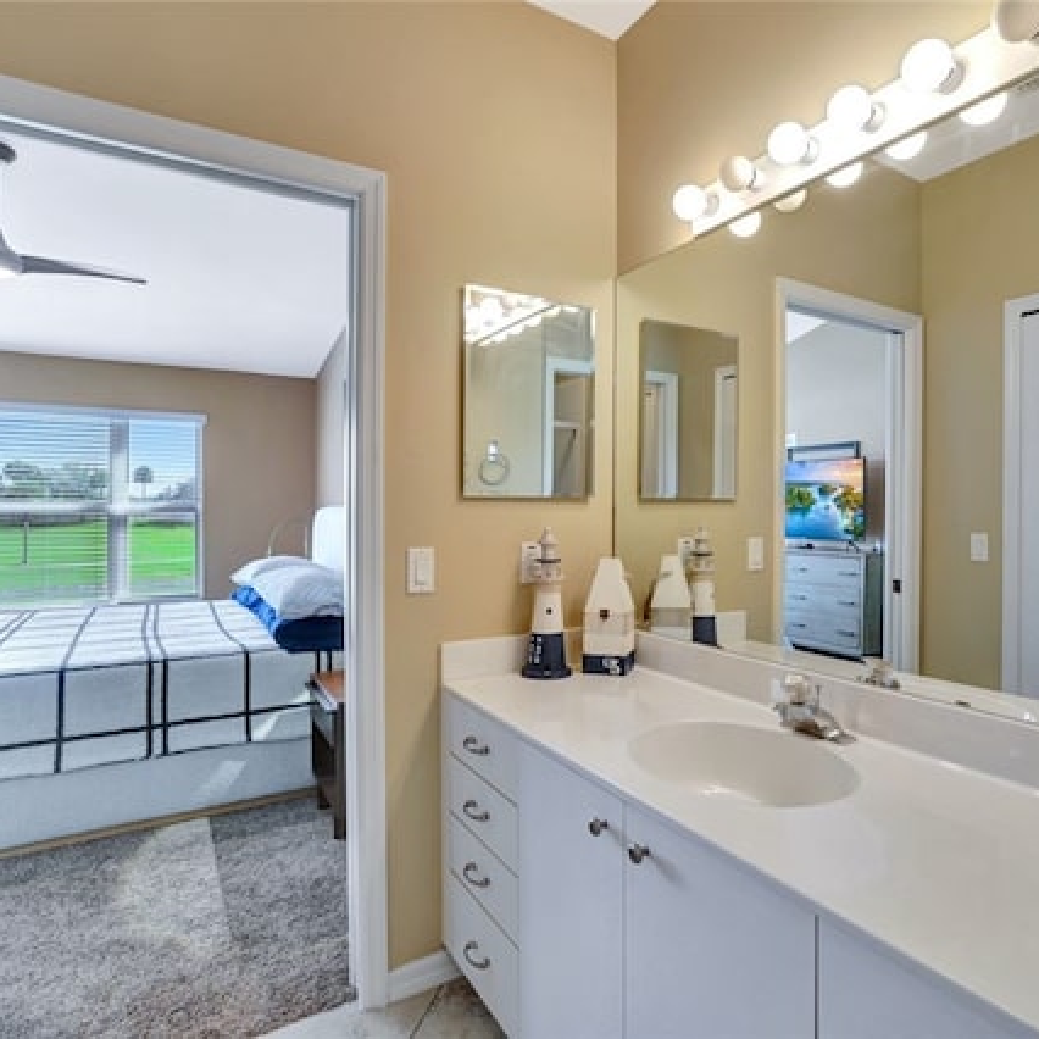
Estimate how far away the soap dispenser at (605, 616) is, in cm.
185.5
